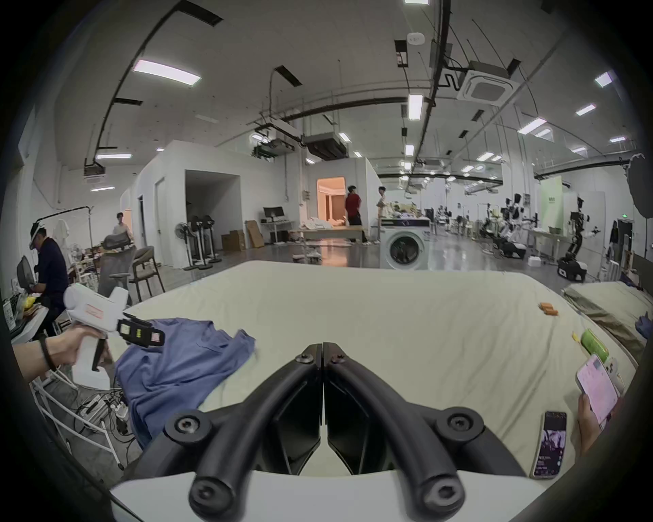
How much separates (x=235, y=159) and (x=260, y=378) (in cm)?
636.2

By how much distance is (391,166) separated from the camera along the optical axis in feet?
27.296

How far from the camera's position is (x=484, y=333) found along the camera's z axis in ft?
1.383

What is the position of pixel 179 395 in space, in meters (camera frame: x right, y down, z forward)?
(-0.303, 0.275, 0.256)

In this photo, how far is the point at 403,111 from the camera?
19.674ft

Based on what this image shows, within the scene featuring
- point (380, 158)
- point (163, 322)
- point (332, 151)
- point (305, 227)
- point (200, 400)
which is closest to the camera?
point (200, 400)

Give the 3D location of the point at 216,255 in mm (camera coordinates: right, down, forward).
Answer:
(-3145, -165, 4967)

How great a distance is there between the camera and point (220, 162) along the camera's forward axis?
14.868 ft

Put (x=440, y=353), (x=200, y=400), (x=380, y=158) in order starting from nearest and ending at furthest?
(x=200, y=400) < (x=440, y=353) < (x=380, y=158)

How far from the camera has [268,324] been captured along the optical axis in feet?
1.928

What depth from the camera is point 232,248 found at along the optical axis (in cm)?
566.0

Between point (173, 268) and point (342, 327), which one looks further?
point (173, 268)

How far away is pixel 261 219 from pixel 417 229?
216.53 inches

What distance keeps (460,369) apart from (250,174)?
6.816 meters

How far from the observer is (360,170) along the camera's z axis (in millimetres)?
6705

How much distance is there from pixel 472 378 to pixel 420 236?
6.540ft

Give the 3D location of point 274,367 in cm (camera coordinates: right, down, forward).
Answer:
(-12.3, 24.9, 40.2)

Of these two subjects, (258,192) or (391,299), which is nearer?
(391,299)

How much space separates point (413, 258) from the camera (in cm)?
221.4

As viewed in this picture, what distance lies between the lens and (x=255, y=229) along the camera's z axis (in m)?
5.930

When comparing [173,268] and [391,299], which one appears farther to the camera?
[173,268]

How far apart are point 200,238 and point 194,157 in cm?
218.0

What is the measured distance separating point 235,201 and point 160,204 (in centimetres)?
240.4
